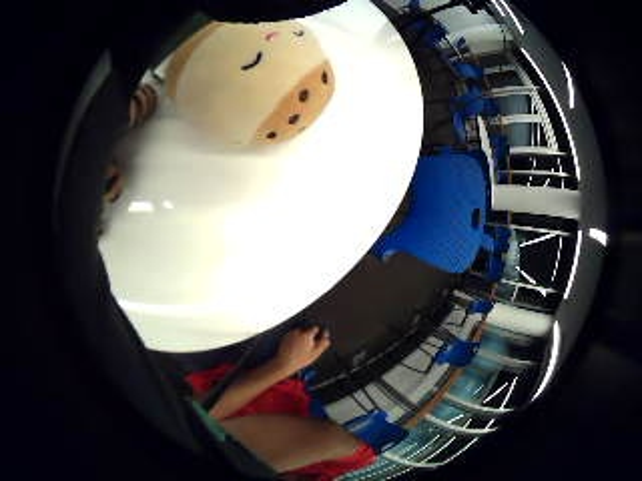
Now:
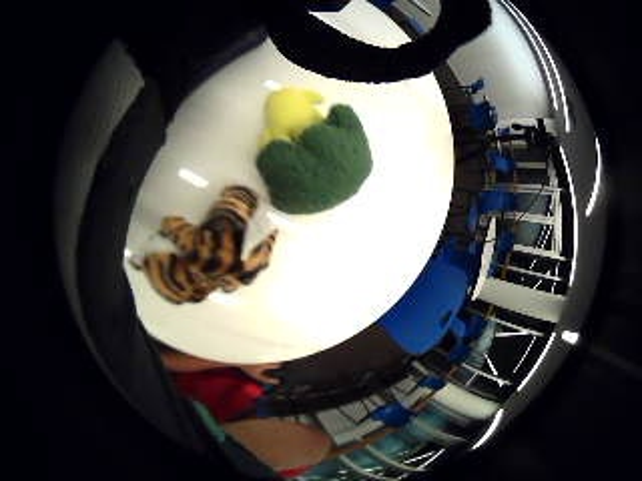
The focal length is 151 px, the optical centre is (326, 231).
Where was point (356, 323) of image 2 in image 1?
[365, 223]
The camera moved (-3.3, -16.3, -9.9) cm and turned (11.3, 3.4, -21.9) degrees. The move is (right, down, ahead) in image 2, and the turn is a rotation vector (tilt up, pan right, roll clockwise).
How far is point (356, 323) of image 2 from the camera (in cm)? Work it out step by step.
In image 1: (365, 223)
Lens distortion: too large to triangulate
Estimated depth ≈ 30.8 cm
